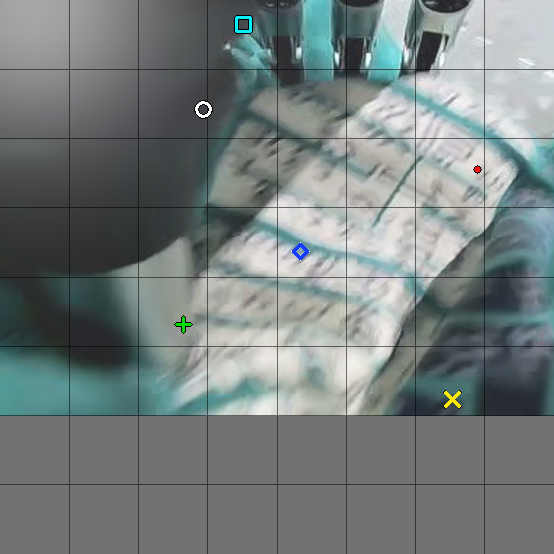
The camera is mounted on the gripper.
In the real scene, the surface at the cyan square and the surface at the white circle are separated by 17 millimeters, point to point.
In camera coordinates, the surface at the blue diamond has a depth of 116 millimeters.
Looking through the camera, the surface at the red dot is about 132 millimeters away.
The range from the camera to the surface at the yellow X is 93 millimeters.
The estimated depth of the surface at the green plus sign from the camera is 90 millimeters.
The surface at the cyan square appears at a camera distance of 69 millimeters.
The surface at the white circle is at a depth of 63 millimeters.
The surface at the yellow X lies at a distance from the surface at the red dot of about 71 millimeters.
